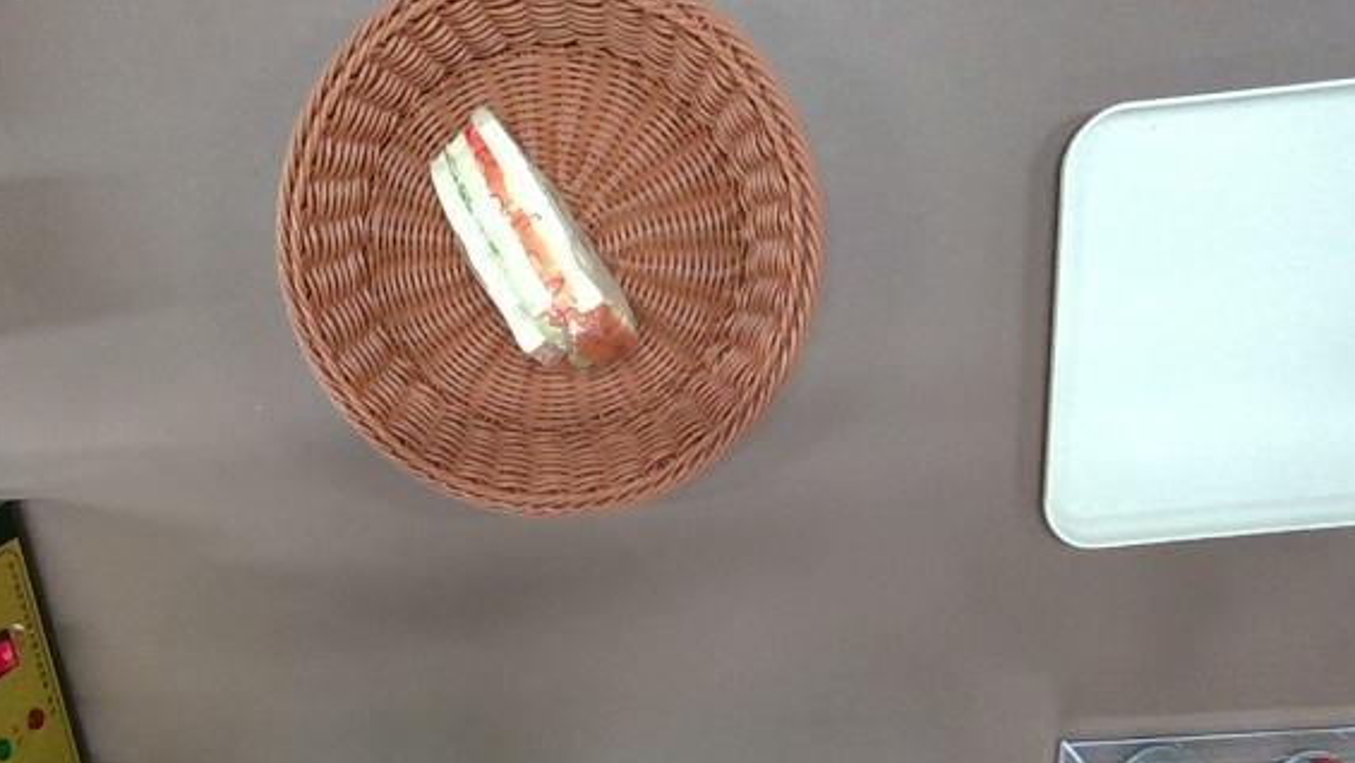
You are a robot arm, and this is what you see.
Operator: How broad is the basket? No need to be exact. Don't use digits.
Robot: twenty-nine centimetres
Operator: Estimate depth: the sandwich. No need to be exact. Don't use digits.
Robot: forty-five centimetres
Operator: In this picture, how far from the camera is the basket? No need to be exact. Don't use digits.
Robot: fifty-five centimetres
